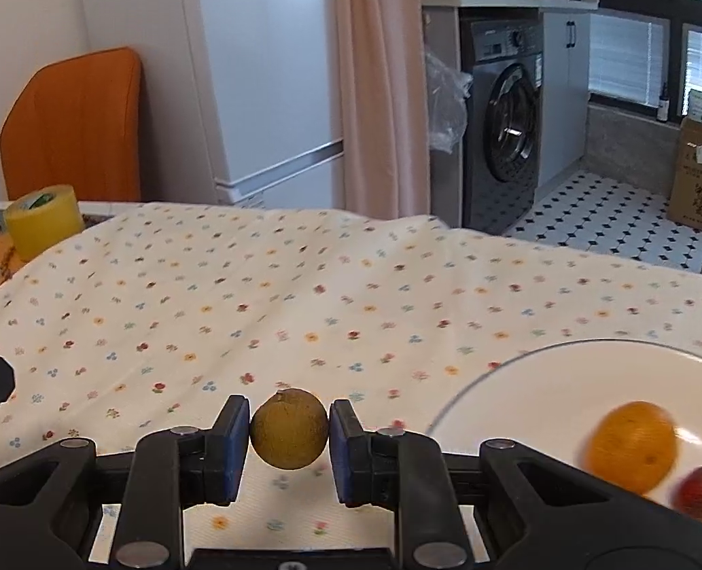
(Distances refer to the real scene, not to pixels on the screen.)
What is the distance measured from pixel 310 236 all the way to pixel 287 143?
65.8 centimetres

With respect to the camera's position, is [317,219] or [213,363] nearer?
[213,363]

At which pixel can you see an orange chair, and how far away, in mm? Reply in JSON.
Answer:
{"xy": [75, 125], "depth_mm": 986}

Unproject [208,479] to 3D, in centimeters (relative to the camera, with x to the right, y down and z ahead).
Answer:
(-2.6, 3.7, 8.9)

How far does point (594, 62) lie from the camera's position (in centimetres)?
222.9

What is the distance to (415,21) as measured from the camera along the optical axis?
106.6 cm

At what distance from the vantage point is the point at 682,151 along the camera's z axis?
180.8cm

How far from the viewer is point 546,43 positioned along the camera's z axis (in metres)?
1.737

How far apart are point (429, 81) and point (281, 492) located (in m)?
1.267

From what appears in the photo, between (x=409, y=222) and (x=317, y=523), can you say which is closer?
(x=317, y=523)

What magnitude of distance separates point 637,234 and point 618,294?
1851mm

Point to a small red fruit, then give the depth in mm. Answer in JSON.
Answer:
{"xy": [700, 492], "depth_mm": 165}

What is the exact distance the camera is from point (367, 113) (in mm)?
1115

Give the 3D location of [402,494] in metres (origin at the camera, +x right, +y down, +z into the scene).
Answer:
(0.009, 0.033, 0.075)

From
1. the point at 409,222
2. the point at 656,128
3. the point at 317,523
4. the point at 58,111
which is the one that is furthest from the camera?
the point at 656,128

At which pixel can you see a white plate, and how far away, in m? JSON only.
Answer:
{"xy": [537, 383], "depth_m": 0.221}

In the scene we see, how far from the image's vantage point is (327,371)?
0.283m

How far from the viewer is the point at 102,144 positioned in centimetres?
91.9

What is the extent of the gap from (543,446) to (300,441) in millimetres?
137

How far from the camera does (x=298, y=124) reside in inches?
40.36
